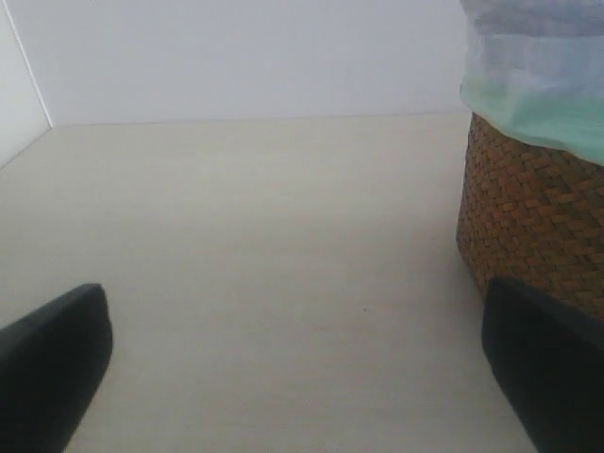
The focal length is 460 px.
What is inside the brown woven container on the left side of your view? The woven container is on the right; its contents aren't visible.
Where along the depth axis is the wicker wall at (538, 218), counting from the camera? Looks like 264 millimeters.
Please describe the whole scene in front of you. I see a mostly empty, pale beige surface with white walls at the back and left. On the right stands a brown woven container with pale, greenish plastic-looking material over its top. Two dark, blurry gripper fingers show at the lower left and right.
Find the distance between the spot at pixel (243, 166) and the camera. Roughly 574 millimeters.
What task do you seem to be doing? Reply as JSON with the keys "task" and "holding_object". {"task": "unclear", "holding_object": false}
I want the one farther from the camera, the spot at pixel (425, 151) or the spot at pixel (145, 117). The spot at pixel (145, 117) is the more distant one.
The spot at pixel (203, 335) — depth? Somewhere near 351 millimeters.
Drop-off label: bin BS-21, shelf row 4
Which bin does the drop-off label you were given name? The label names bin BS-21.
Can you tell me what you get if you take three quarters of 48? 36
